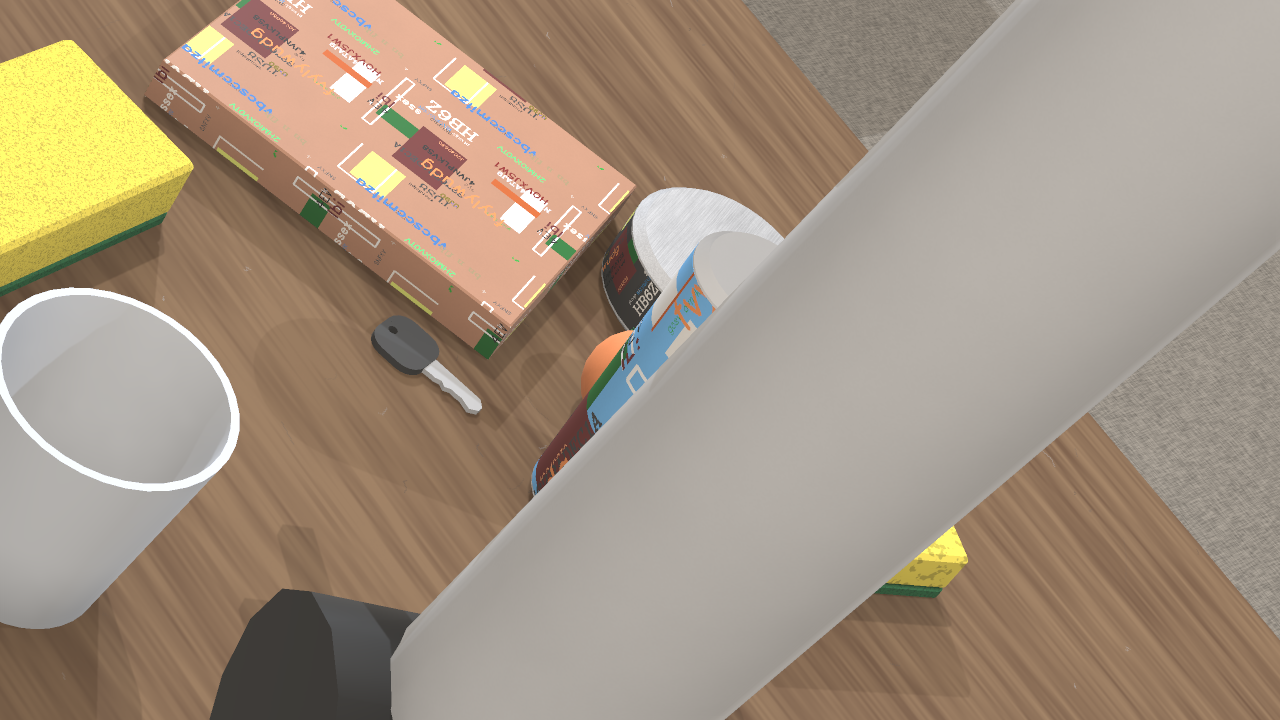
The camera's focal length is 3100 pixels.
The key at pixel (419, 357) lies at roughly 118.3 cm from the camera.
The nearer to the camera, of pixel (491, 485) and pixel (835, 175), is pixel (491, 485).
Of the box at pixel (397, 153) and the cup at pixel (109, 421), the more remote from the camera is the box.
Measured point to point, pixel (30, 620) and the box at pixel (397, 153) are 30.0 cm apart.
Pixel (347, 232) sits 120.3 cm from the camera.
Pixel (30, 620) lies at roughly 100.1 cm from the camera.
